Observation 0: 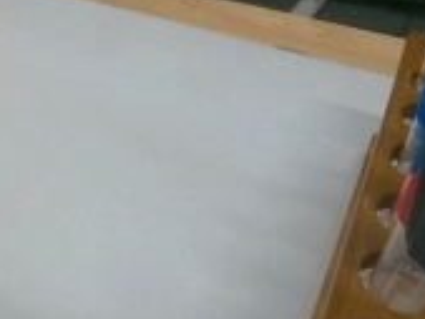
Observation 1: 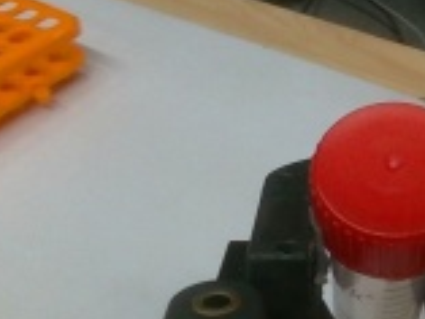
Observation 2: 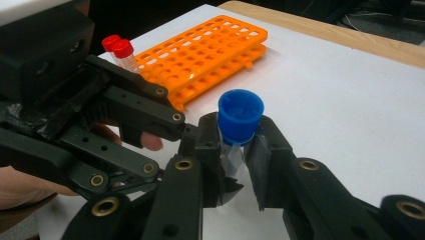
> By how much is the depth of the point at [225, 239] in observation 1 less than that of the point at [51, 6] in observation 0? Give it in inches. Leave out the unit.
4.6
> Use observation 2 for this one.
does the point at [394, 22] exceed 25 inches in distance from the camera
Yes.
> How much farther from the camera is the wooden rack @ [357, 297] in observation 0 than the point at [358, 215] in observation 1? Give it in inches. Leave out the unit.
4.2
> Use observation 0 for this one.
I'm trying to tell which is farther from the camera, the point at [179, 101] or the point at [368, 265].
point at [179, 101]
